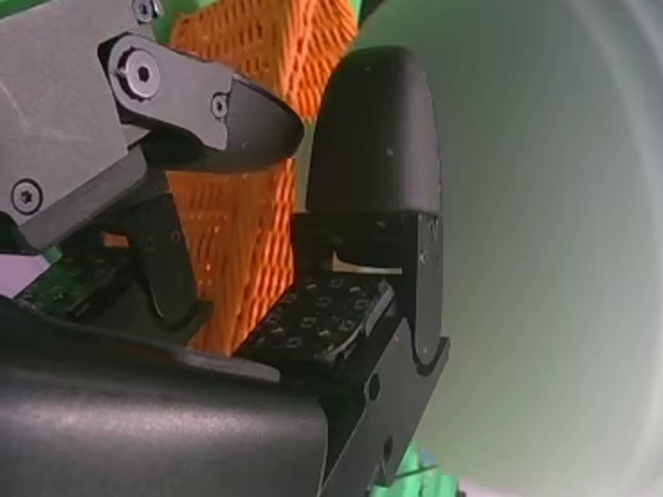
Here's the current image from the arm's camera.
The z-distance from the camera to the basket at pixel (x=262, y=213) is 27.6 cm.
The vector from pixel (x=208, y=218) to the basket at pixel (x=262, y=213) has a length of 3.1 cm.
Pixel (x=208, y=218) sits 29.6 cm from the camera.
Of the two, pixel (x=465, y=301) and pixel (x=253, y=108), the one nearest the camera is pixel (x=253, y=108).
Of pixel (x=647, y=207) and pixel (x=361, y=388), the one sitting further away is pixel (x=647, y=207).
